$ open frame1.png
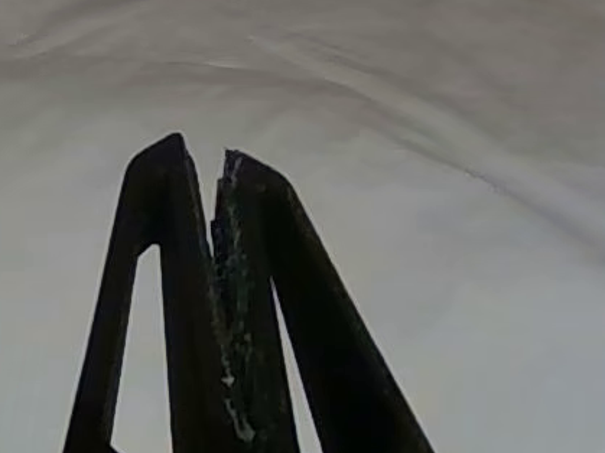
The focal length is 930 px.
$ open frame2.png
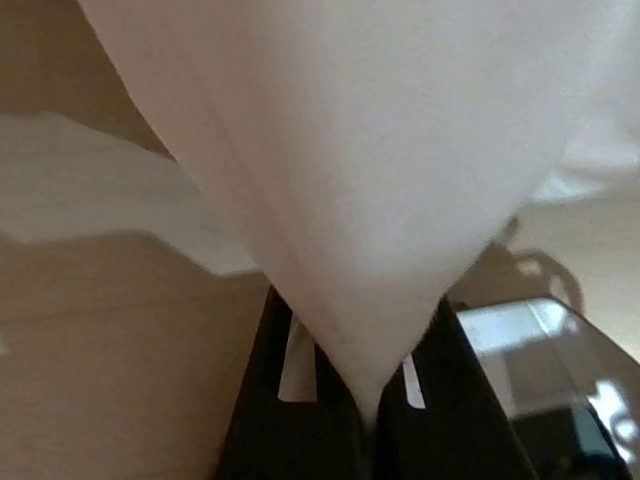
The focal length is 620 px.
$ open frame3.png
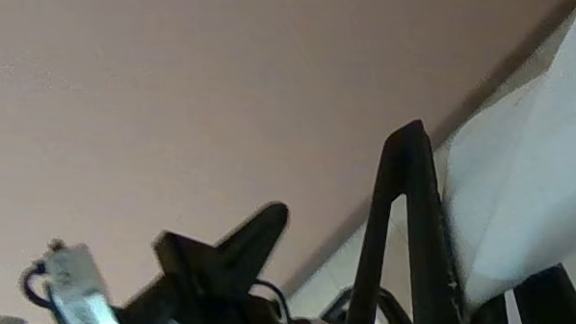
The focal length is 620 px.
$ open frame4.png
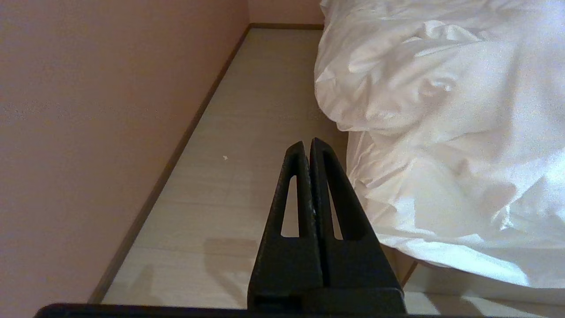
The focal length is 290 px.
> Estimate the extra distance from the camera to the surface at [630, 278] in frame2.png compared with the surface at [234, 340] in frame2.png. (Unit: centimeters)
13.0
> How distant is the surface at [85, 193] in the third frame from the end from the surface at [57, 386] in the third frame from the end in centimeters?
22.6
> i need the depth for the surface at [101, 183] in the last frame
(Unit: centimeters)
79.8
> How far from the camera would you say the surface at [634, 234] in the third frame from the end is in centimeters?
90.3
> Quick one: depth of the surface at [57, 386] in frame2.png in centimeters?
68.9
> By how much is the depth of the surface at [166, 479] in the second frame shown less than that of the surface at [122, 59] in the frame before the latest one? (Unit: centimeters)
27.4
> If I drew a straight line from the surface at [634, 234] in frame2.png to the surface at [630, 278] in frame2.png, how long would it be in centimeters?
6.8
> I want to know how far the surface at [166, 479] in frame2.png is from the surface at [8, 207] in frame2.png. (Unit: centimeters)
36.6
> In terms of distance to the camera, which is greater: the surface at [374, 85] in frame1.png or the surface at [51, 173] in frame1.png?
surface at [374, 85] in frame1.png
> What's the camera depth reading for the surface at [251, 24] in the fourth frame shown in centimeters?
232.5
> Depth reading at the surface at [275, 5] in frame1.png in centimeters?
52.1
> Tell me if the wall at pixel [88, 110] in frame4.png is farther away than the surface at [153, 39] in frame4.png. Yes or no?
No
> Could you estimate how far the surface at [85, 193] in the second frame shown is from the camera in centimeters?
72.9
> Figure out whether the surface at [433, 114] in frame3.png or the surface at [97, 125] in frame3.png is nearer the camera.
surface at [97, 125] in frame3.png
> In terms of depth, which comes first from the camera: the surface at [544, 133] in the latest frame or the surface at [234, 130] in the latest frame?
surface at [544, 133] in the latest frame
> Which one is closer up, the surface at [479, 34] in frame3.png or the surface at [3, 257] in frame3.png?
surface at [3, 257] in frame3.png
